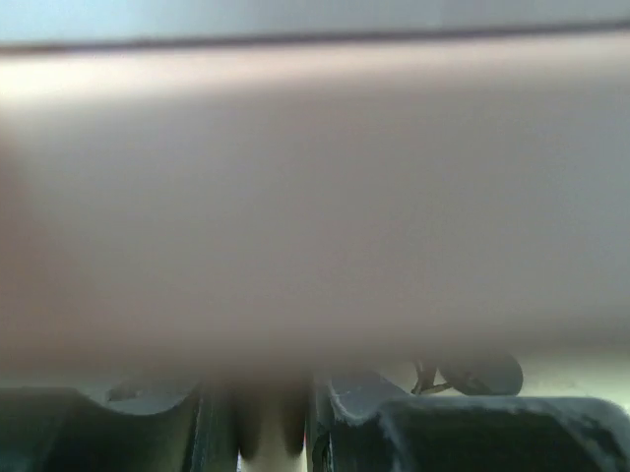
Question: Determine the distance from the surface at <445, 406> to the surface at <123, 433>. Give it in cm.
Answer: 2.7

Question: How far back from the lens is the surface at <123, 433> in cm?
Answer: 3.6

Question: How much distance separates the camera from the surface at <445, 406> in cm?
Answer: 3.3

